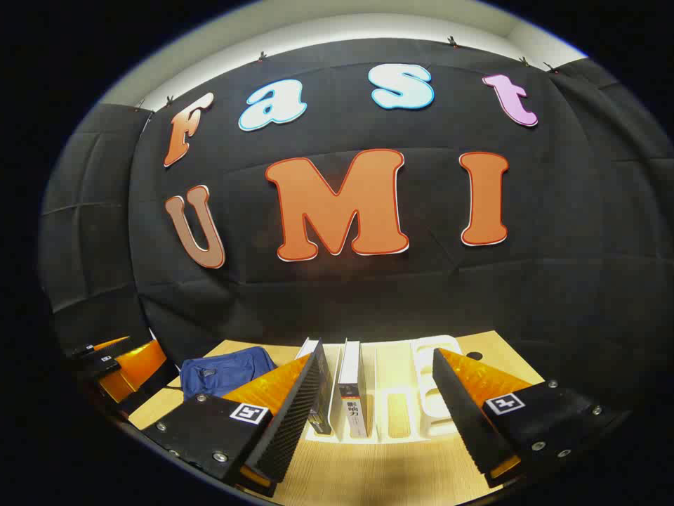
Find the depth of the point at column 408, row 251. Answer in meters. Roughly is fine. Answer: 0.57 m or so.
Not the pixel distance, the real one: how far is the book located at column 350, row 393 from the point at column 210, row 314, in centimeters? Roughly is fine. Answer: Around 65 cm, point to point.
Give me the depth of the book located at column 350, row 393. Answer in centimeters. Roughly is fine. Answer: Looks like 27 cm.
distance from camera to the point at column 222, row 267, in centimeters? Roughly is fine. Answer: It's roughly 66 cm from the lens.
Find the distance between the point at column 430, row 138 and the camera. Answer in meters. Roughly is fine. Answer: I'd say 0.48 m.
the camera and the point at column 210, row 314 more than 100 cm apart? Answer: nope
